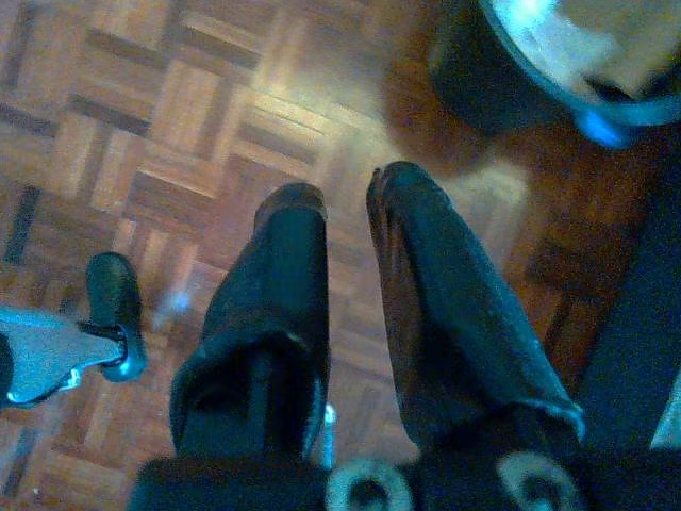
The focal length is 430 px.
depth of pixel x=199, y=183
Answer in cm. Close to 66.5 centimetres.
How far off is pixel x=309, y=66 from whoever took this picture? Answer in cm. Depth: 66.1 centimetres.
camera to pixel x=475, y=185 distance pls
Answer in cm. Maybe 69.4 centimetres.
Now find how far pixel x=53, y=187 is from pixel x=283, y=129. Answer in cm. I'd say 36.0 centimetres.
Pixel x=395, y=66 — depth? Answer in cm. I'd estimate 66.7 centimetres.
